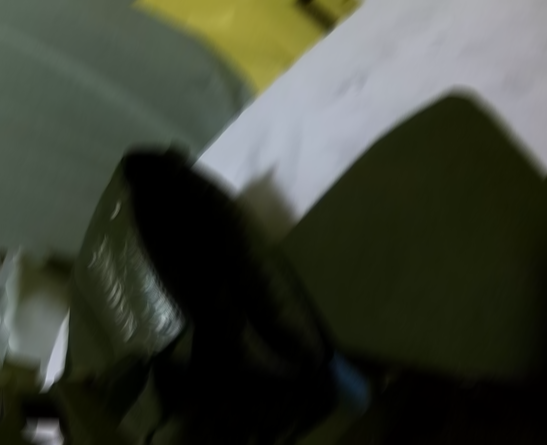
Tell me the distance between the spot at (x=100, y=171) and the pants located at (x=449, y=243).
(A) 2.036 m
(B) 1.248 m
(B) 1.248 m

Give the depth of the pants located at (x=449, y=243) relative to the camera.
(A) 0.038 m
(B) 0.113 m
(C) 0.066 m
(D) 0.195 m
(B) 0.113 m

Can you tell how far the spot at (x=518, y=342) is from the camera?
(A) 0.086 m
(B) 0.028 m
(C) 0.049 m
(A) 0.086 m

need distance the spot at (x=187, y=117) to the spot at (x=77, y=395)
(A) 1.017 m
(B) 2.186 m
(A) 1.017 m

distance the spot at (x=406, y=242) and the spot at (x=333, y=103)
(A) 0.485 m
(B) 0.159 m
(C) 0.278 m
(B) 0.159 m

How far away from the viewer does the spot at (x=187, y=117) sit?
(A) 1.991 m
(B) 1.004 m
(B) 1.004 m

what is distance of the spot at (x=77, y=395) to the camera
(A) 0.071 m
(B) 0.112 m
(A) 0.071 m

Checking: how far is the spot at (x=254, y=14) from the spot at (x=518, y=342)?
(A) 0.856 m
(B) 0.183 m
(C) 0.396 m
(A) 0.856 m

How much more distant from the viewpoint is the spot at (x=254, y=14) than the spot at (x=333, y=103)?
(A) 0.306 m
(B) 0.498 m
(B) 0.498 m

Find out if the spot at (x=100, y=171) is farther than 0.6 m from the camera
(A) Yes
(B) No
(A) Yes

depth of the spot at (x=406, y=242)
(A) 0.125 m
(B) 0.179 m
(A) 0.125 m

